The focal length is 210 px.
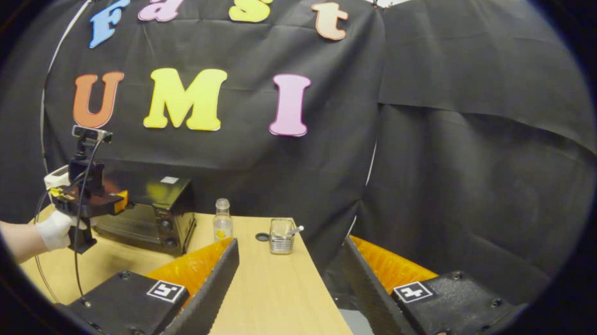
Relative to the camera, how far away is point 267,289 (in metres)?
0.45

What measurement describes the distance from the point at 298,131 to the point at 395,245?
704 mm

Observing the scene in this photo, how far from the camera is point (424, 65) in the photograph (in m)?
0.67

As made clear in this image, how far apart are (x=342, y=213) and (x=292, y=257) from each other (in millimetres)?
495

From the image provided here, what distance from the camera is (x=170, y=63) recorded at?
661 millimetres

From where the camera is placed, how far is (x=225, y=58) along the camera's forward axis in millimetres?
759

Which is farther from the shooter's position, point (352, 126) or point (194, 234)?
point (352, 126)

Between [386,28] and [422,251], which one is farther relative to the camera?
[386,28]

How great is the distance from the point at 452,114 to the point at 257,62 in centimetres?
83.8

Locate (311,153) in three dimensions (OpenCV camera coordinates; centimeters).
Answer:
(6.0, -7.1, 91.5)

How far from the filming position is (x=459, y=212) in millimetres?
530

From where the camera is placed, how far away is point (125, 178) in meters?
0.52

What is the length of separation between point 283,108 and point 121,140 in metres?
0.75

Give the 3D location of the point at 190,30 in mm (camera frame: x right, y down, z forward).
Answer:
(-501, -730, 660)

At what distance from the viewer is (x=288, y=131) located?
86.8 cm

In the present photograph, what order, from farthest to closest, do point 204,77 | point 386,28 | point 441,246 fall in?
point 386,28
point 204,77
point 441,246

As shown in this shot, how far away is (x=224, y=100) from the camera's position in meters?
0.79
